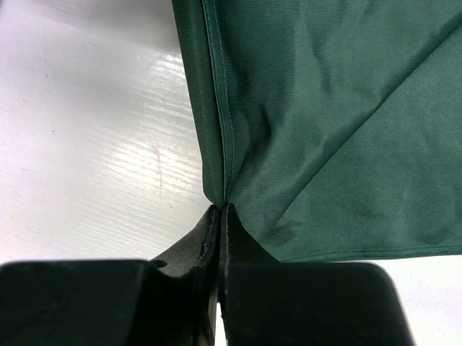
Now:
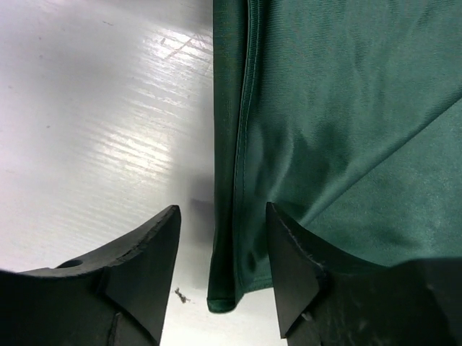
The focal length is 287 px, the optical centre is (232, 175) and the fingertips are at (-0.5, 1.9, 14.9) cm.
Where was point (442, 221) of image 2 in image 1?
[409, 193]
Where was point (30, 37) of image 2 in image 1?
[37, 60]
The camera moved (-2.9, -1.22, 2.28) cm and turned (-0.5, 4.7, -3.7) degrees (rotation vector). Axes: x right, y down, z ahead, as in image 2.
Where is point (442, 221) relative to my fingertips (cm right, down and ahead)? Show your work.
Match in image 1: (409, 193)
Lens distortion: small
Without the rotation = (409, 193) rotated by (0.5, -4.7, 3.7) degrees = (377, 200)
Disparity in x = 377 − 442 = -65 px
Pixels from centre = 377 − 232 = 145 px
Depth = (focal length × move right − pixels from centre × move ahead) / disparity = (287 × (-2.9) − 145 × 2.28) / (-65) = (-832.3 − 330.6) / (-65) = -1162.9 / (-65) = 17.9 cm
Right of the camera ≈ 13.3 cm
Down from the camera ≈ 2.9 cm
From the fingertips = (right, down, depth) − fingertips = (13.3, 2.9, 17.9) − (-0.5, 1.9, 14.9) = (13.8, 1.0, 3.0) cm
Would closing now pinch that exact spot? no
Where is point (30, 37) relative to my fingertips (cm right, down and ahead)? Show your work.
Match in image 1: (37, 60)
Lens distortion: small
Without the rotation = (37, 60) rotated by (0.5, -4.7, 3.7) degrees = (8, 36)
Disparity in x = 8 − 30 = -22 px
Pixels from centre = 8 − 232 = -224 px
Depth = (focal length × move right − pixels from centre × move ahead) / disparity = (287 × (-2.9) − (-224) × 2.28) / (-22) = (-832.3 − (-510.72)) / (-22) = -321.58 / (-22) = 14.6 cm
Right of the camera = (x − centre x) × depth / focal length = (30 − 232) × 14.6 / 287 = -10.3 cm
Down from the camera = (y − centre y) × depth / focal length = (37 − 175) × 14.6 / 287 = -7.0 cm
From the fingertips = (right, down, depth) − fingertips = (-10.3, -7.0, 14.6) − (-0.5, 1.9, 14.9) = (-9.8, -8.9, -0.3) cm
Would closing now pinch that exact spot? no
